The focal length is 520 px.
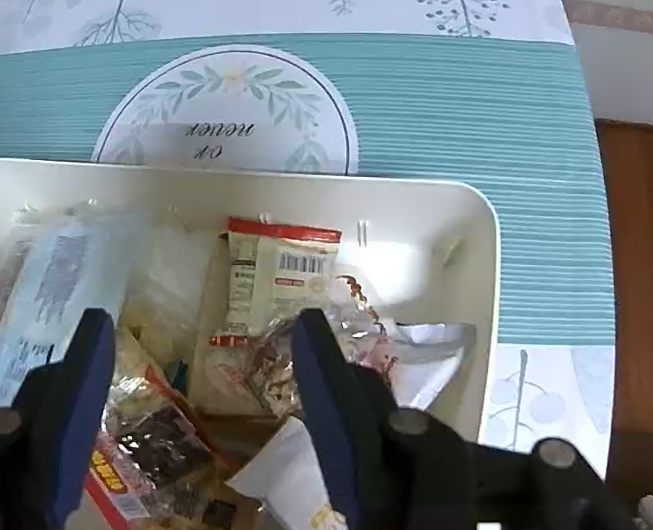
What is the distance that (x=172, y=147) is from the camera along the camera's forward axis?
36.7 centimetres

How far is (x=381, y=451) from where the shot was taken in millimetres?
80

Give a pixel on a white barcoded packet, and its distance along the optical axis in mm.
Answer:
(277, 266), 303 mm

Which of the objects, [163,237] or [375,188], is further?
[163,237]

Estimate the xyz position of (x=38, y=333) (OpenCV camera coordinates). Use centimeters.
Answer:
(-15.3, 4.2, 24.9)

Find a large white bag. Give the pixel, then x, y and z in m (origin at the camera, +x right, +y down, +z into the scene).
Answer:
(39, 290), at (-0.160, 0.019, 0.261)

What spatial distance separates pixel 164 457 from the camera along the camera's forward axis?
9.58 inches

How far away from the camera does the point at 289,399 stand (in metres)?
0.264

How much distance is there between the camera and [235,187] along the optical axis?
0.936 feet

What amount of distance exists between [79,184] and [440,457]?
0.290 meters

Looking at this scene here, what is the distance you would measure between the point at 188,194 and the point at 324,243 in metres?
0.087

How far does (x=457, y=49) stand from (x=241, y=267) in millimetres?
235

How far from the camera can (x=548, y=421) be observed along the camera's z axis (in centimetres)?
29.5

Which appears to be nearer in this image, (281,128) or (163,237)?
(163,237)

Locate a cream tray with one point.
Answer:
(200,168)

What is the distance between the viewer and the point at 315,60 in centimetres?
37.6

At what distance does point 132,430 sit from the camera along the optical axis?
24.2 cm

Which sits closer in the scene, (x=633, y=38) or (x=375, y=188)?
(x=375, y=188)

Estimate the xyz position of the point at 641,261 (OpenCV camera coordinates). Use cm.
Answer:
(69.5, 2.0, 98.0)

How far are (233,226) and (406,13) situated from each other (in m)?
0.227
